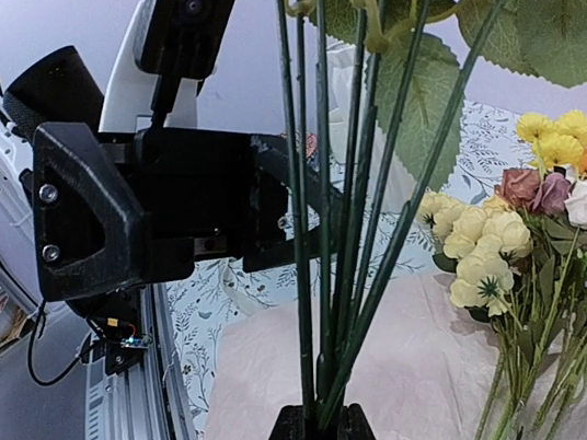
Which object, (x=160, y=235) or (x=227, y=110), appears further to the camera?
(x=227, y=110)

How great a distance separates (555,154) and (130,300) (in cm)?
64.5

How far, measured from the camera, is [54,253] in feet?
0.380

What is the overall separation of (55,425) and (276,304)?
39.6 cm

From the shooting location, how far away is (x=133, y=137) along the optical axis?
0.496 ft

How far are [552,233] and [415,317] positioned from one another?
0.161 metres

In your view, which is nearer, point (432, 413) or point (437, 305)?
point (432, 413)

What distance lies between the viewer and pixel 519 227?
283 mm

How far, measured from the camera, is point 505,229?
28.8 centimetres

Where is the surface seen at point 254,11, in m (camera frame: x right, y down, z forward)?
(-0.078, -0.396, 0.631)

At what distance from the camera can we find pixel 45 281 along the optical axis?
0.115 metres

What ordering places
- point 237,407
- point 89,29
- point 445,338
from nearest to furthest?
point 445,338, point 237,407, point 89,29

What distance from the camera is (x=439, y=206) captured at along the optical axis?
0.424 meters

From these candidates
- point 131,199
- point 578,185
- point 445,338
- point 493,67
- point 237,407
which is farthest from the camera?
point 493,67

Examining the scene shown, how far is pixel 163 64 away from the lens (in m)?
0.142

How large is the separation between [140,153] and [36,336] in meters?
0.763

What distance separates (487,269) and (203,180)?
24.8cm

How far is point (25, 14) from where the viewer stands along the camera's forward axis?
47.1 centimetres

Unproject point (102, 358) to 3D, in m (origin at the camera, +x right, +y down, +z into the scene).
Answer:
(-0.305, 0.215, 0.509)

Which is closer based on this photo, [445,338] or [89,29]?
[445,338]

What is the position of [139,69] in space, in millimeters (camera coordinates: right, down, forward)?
(-67, -65, 143)

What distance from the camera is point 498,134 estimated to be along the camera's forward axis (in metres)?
0.566

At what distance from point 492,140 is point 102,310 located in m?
0.682
